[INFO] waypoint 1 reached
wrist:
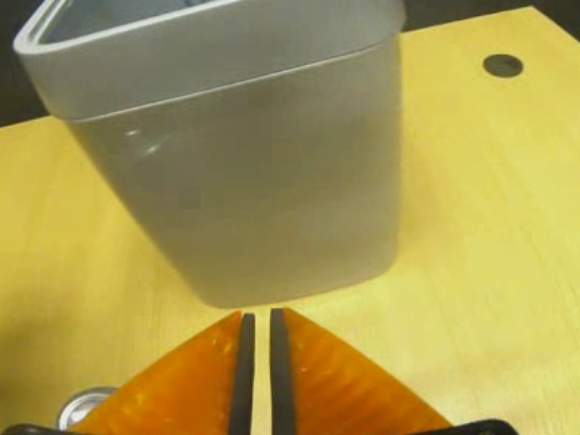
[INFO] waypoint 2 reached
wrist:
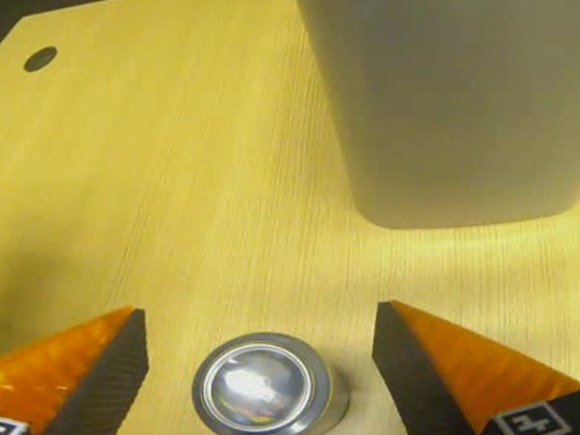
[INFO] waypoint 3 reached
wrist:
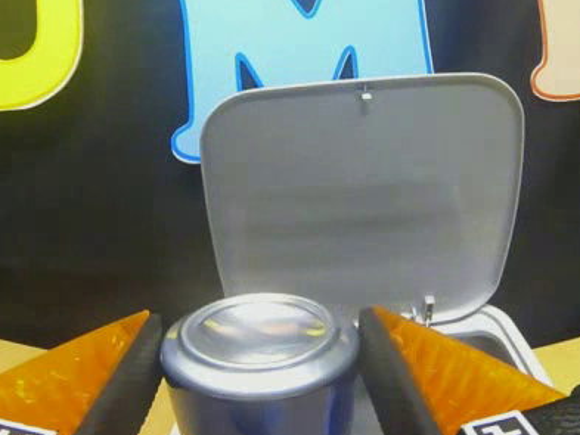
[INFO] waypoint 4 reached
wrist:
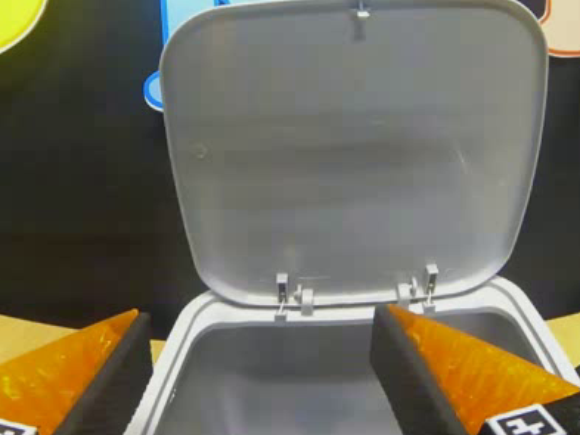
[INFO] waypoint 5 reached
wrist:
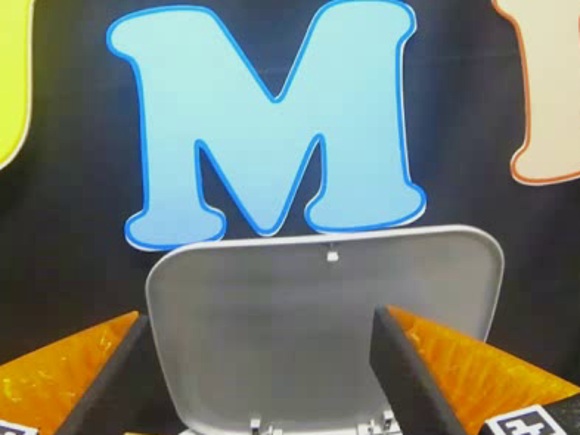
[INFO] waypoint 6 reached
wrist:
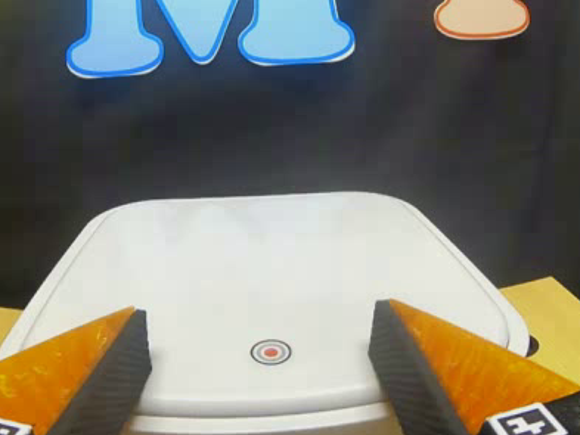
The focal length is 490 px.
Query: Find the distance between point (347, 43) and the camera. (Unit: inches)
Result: Approx. 20.7 in
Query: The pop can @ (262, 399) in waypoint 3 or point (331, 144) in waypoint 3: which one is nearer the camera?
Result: The pop can @ (262, 399) in waypoint 3
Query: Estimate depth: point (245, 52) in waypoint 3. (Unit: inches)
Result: Approx. 19.8 in
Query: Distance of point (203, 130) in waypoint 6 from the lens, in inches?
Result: Approx. 21.0 in
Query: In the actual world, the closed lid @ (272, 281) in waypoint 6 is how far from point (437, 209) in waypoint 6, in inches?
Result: Approx. 19.5 in
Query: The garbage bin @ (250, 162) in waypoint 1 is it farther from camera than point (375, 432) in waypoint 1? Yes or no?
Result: Yes
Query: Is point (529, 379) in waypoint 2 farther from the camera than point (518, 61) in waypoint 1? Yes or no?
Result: No
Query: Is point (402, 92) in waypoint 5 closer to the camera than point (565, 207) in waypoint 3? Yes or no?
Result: Yes
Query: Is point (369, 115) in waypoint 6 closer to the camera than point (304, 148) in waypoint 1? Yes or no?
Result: No
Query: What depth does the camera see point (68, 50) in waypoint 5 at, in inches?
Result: Approx. 18.0 in
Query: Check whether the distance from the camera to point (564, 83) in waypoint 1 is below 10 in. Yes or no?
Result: No
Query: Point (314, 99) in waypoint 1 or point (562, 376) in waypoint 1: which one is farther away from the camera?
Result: Point (562, 376) in waypoint 1
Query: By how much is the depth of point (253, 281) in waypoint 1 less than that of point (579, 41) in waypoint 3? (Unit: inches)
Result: 6.4 in
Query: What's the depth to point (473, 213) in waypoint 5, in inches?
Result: Approx. 22.0 in
